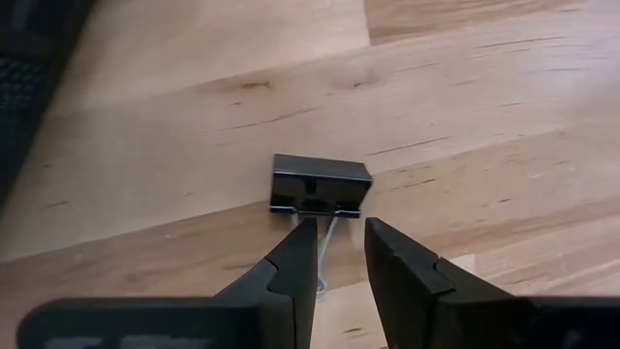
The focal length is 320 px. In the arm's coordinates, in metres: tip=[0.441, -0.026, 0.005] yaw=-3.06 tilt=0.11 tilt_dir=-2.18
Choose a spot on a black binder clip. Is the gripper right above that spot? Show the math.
Black binder clip: at (320, 184)
Spot straight below the gripper: (344, 222)
Error right in the image ≈ -0.009 m
Error up in the image ≈ 0.017 m
Image right, in the arm's axes = (cos(yaw), sin(yaw)) = (cos(-3.06), sin(-3.06)) = (-0.997, -0.082)
Image up, in the arm's axes = (-sin(yaw), cos(yaw)) = (0.082, -0.997)
Move = error right · image right + error up · image up = -0.009 · (-0.997, -0.082) + 0.017 · (0.082, -0.997) = (0.010, -0.016) m
Target = tip + move = (0.441, -0.026) + (0.010, -0.016) = (0.451, -0.042) m
Distance to move = √(0.010² + (-0.016)²) = 0.019 m
Lined up (within 0.02 m)? 0.019 < 0.02, so yes
